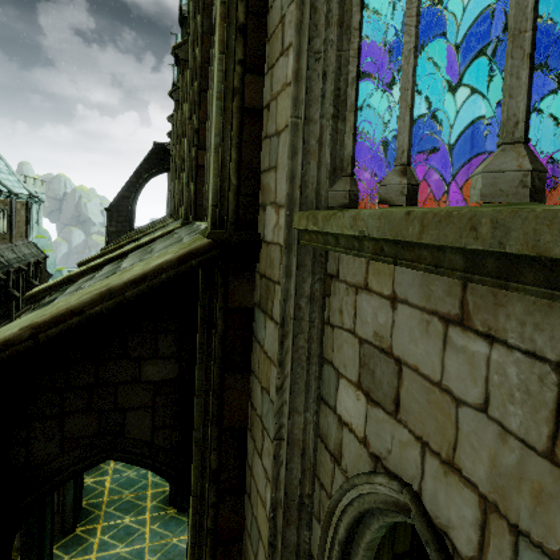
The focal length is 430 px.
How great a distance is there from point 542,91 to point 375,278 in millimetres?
20661

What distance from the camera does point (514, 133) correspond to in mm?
1686

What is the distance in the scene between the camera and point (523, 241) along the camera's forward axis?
4.01 ft

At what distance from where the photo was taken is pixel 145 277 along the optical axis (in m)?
4.24

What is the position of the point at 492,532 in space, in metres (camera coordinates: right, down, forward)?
(0.90, 1.05, 1.79)

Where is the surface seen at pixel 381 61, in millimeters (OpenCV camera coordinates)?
(910, -1959, 3586)

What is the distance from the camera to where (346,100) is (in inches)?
132

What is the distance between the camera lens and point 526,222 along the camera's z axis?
121 cm

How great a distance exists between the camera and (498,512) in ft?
5.79

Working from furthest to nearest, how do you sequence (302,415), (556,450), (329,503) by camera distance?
(302,415)
(329,503)
(556,450)

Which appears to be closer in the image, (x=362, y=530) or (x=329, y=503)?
(x=362, y=530)

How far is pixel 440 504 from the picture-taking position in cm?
213

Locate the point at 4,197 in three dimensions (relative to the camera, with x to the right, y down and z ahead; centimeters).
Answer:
(-2072, -646, 3468)

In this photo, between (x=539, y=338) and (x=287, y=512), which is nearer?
(x=539, y=338)

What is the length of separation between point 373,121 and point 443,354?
2.31 meters

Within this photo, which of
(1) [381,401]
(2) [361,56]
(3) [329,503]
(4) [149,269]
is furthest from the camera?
(4) [149,269]

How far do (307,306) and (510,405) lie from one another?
217 centimetres

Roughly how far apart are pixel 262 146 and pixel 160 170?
35777mm

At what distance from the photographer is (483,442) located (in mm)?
1831

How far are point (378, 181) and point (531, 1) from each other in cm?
220

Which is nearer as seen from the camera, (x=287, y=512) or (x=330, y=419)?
(x=330, y=419)

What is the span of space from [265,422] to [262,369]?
0.50 meters

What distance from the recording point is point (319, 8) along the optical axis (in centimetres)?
337
